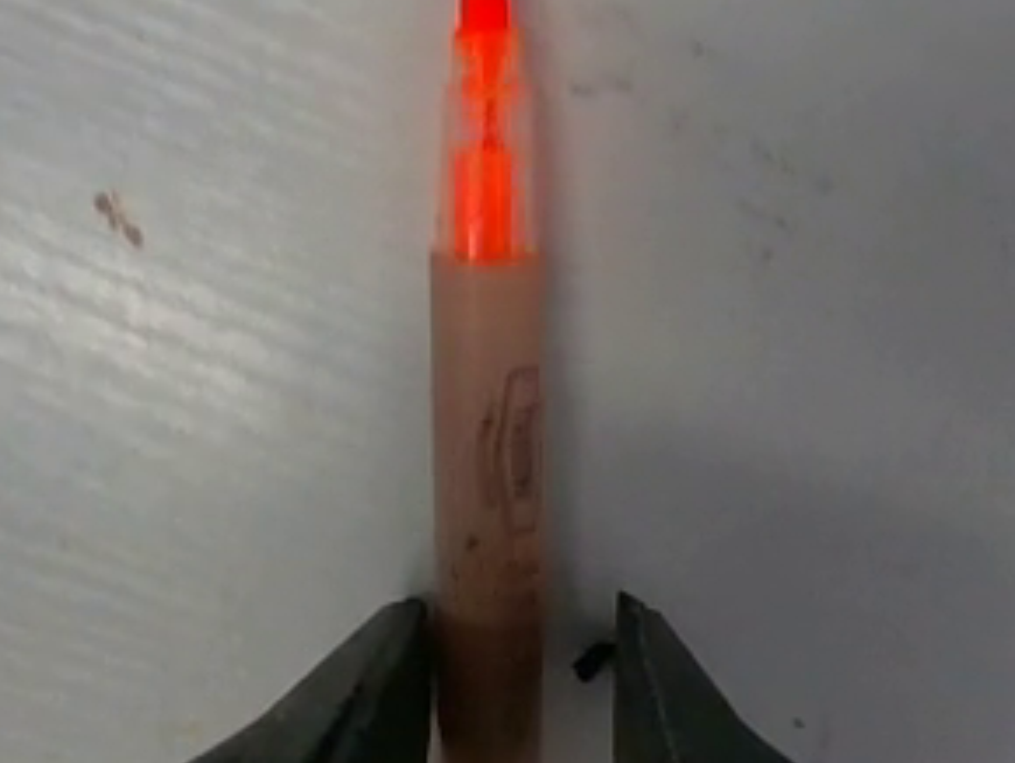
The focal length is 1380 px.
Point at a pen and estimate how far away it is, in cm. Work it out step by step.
Location: (488, 285)
Edge pixels: (435, 447), (540, 447)
Size in pixels = 540 − 435 = 105 px
Real size ≈ 1.0 cm
Depth = focal length × real size ÷ size in pixels = 1380 × 1.0 ÷ 105 = 13.1 cm
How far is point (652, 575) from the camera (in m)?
0.147
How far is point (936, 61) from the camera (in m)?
0.128
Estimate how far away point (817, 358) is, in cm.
13.8
